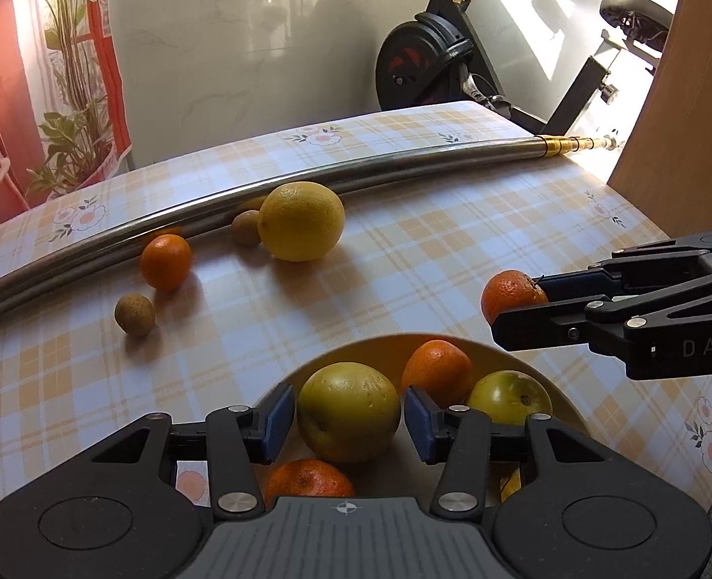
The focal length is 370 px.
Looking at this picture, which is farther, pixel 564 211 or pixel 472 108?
pixel 472 108

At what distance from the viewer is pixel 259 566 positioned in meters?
0.042

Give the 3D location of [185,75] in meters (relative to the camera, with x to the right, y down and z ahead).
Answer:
(-0.559, -0.718, 1.006)

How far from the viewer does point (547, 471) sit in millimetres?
64

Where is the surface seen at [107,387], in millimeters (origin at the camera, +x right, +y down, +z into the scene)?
(-146, 56, 180)

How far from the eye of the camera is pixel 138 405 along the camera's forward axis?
0.580 feet

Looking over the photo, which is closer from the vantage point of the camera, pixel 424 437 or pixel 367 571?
pixel 367 571

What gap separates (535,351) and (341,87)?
1.441 m

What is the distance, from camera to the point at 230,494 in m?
0.061

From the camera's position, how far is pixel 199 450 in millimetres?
87

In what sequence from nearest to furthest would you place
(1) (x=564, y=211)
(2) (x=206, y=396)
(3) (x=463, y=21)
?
(2) (x=206, y=396)
(1) (x=564, y=211)
(3) (x=463, y=21)

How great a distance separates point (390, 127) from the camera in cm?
43.5

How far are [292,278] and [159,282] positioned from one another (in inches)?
3.52

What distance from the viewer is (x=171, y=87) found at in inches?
39.44

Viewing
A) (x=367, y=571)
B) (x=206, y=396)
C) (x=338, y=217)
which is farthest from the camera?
(x=338, y=217)

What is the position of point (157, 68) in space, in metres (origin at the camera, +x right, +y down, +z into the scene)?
(-0.631, -0.722, 0.928)

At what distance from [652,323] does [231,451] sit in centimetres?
12.6

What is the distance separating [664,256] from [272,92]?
1389 millimetres

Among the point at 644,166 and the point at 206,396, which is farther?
the point at 644,166

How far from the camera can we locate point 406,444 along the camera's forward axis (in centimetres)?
17.7

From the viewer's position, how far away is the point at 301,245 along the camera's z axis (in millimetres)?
237

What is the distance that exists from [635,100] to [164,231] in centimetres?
91.3

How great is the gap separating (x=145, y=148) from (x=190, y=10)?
0.502m
